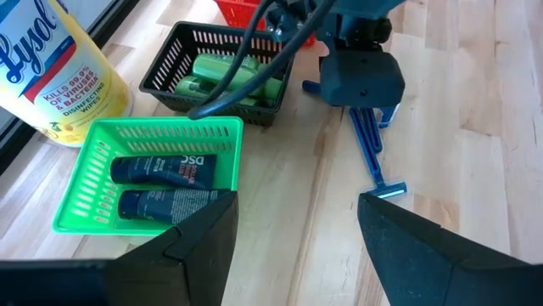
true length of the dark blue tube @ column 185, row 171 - 0.105 m
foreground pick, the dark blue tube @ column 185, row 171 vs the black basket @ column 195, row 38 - the dark blue tube
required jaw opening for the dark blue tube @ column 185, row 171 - 0.029 m
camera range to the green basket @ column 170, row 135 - 0.289 m
